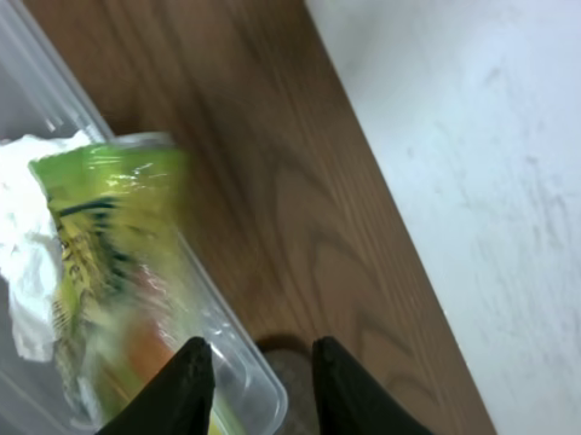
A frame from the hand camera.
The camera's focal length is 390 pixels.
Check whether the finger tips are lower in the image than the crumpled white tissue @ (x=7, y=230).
Yes.
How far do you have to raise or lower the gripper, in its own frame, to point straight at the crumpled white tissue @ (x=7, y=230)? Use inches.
Down by 1.2 in.
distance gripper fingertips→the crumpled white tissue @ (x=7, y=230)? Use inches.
7.5 in.
